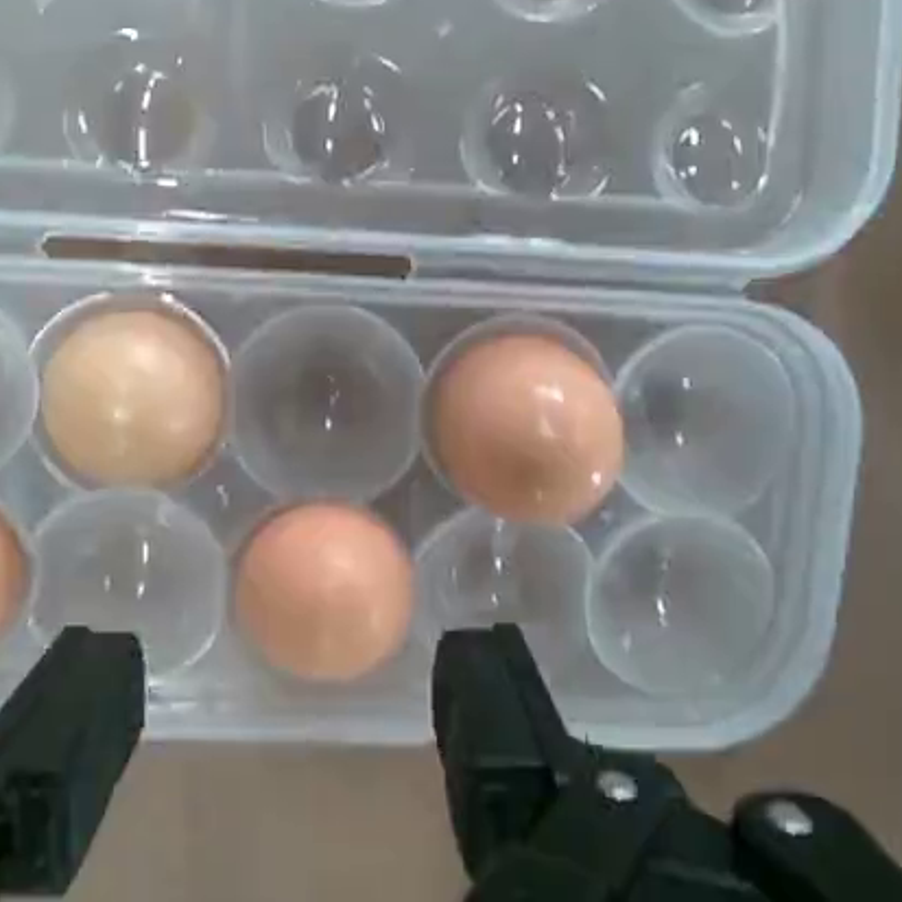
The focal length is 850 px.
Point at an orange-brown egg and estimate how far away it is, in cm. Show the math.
Pixel: (523, 416)
Opposite edges: (429, 428), (621, 428)
Apparent size = 621 − 429 = 192 px
True size ≈ 4.4 cm
Distance = focal length × true size / apparent size = 850 × 4.4 / 192 = 19.5 cm
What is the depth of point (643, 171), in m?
0.207
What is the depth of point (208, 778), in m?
0.244
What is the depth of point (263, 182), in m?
0.201
